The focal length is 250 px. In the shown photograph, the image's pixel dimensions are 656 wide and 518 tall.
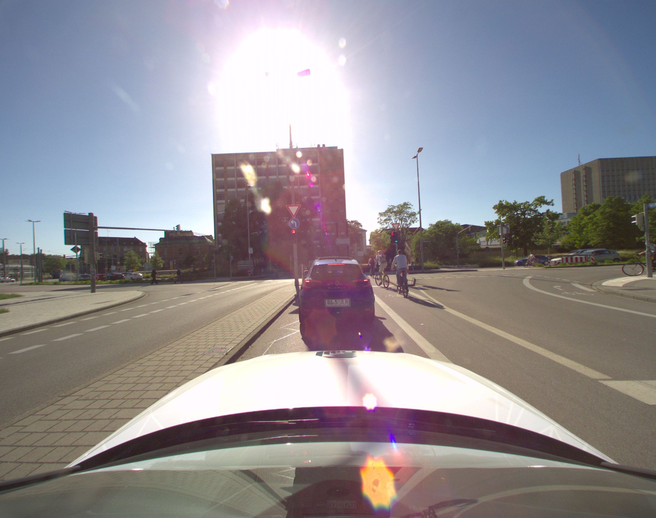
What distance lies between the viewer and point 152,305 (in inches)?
390

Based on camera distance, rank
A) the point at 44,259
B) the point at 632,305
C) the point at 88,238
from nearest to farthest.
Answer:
the point at 632,305, the point at 88,238, the point at 44,259

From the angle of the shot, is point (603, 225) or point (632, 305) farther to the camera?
point (603, 225)

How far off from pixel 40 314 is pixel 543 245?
55.8m

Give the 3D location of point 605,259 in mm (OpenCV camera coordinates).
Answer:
(24953, 164, 22463)

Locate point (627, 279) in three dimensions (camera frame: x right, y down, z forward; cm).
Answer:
(1368, 102, 1139)

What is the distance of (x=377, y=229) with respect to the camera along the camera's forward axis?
71771 mm

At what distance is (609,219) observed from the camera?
4675 cm

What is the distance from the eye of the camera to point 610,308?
6821mm

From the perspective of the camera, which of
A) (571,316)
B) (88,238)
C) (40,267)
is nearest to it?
(571,316)

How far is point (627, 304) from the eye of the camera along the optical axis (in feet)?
23.7

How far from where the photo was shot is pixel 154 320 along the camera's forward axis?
6982 millimetres

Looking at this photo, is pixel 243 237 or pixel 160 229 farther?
pixel 243 237

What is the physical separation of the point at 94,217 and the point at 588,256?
143ft

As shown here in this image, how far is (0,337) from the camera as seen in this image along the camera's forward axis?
6174 millimetres

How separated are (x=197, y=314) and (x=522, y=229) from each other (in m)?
53.2

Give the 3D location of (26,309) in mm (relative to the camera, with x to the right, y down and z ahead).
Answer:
(-14094, 2377, 11300)

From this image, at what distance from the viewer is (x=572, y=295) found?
8962 millimetres

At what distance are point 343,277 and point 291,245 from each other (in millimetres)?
48222

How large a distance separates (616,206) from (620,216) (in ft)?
6.94

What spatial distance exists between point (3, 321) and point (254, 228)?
1753 inches

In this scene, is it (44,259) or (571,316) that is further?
(44,259)

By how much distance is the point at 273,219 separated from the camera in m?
50.9
